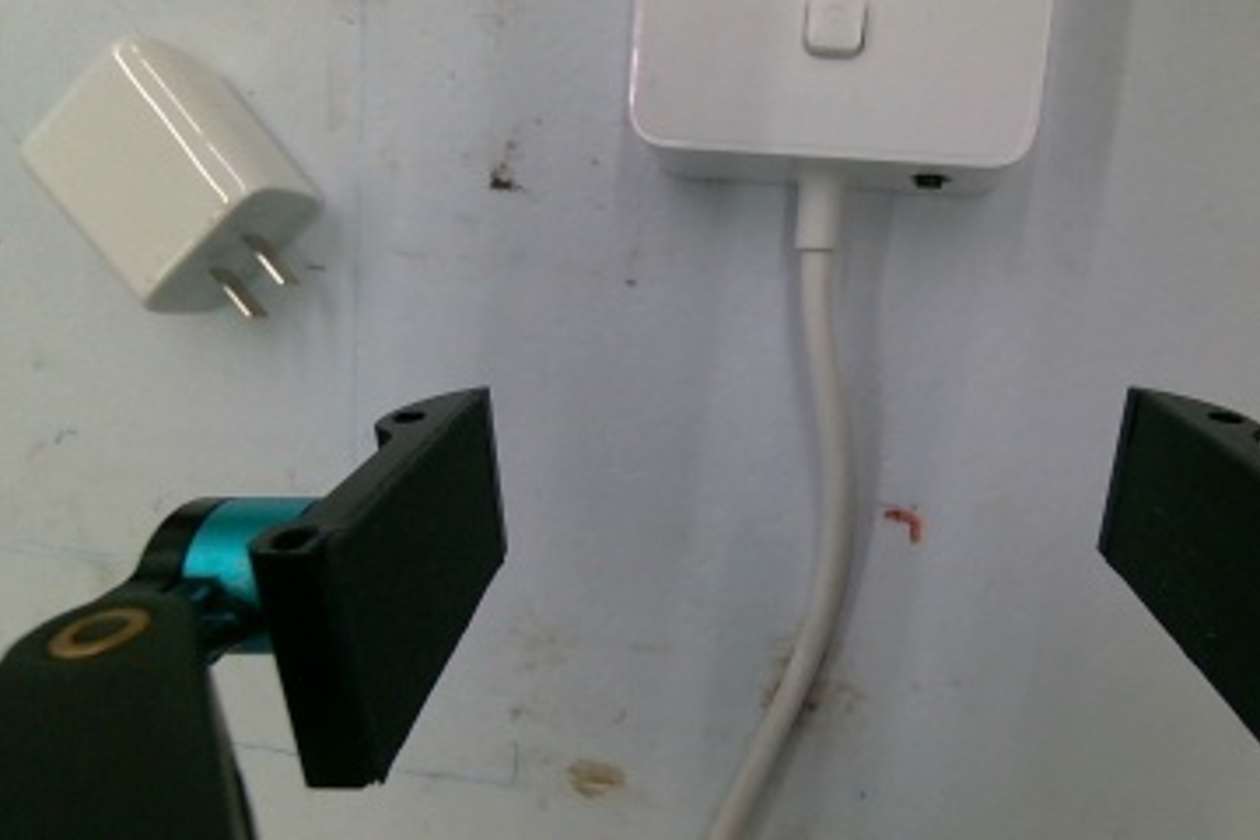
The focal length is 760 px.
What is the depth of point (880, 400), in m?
0.191
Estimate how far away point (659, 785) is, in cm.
21.0
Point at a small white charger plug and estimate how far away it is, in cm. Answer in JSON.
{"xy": [173, 180], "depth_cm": 17.8}
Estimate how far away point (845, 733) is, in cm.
20.2
